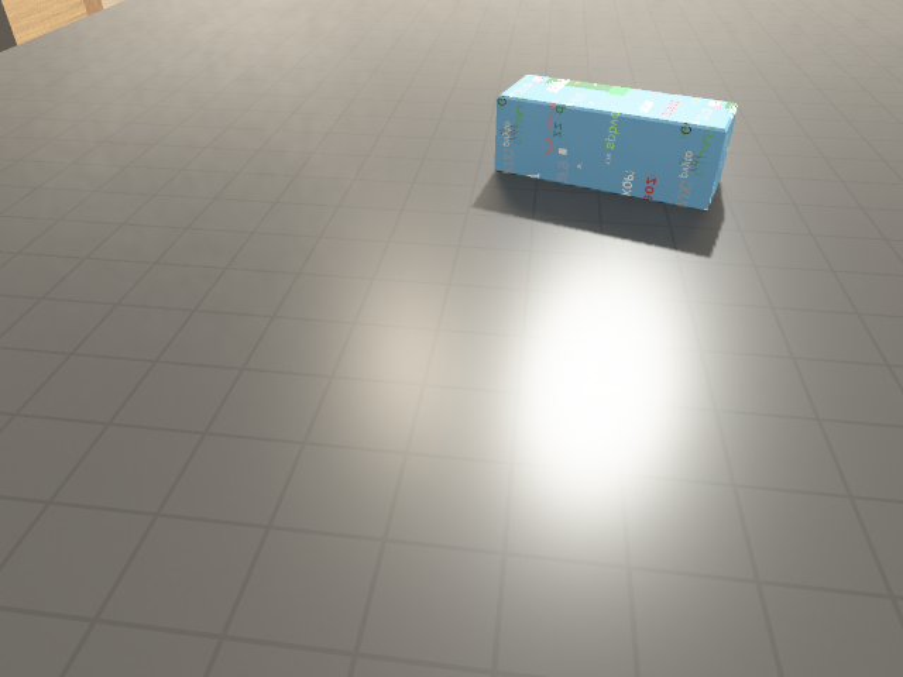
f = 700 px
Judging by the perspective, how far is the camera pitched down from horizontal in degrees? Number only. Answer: 37
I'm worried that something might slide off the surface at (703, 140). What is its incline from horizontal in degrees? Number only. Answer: 90
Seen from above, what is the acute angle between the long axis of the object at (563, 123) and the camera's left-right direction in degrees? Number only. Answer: 26
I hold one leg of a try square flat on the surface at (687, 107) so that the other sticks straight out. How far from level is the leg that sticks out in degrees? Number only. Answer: 90
